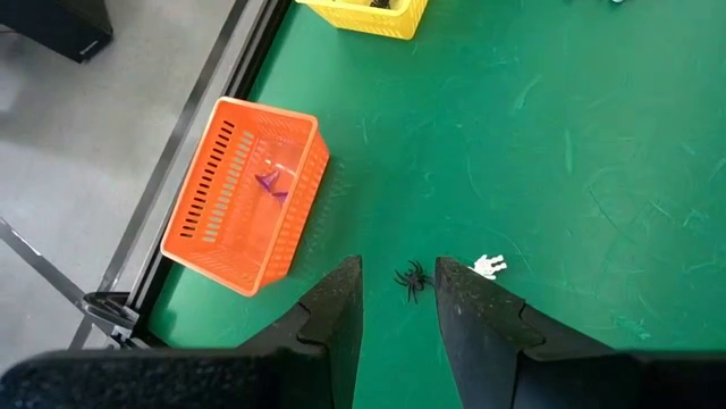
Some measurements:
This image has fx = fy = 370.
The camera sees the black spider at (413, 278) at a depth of 30.0 cm.
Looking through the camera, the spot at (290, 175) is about 35.6 cm away.
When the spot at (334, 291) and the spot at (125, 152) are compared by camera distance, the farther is the spot at (125, 152).
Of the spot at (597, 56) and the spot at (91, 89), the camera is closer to the spot at (597, 56).
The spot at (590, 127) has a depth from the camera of 27.8 cm.
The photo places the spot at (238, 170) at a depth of 37.0 cm.
